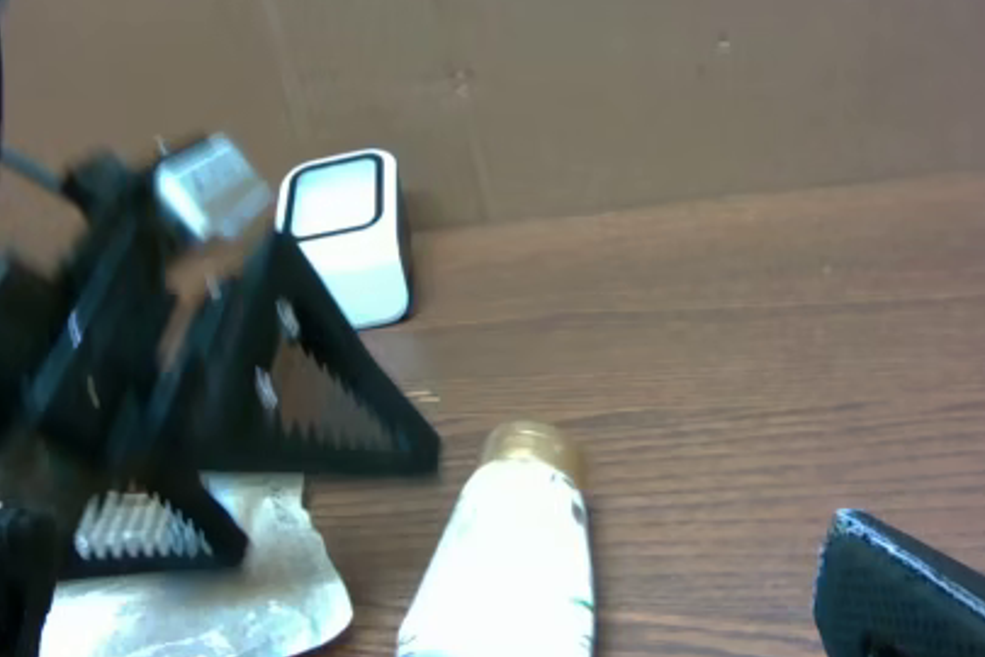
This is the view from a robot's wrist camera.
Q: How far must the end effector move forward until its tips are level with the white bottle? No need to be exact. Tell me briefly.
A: Around 4 inches to go.
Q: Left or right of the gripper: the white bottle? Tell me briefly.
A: Right.
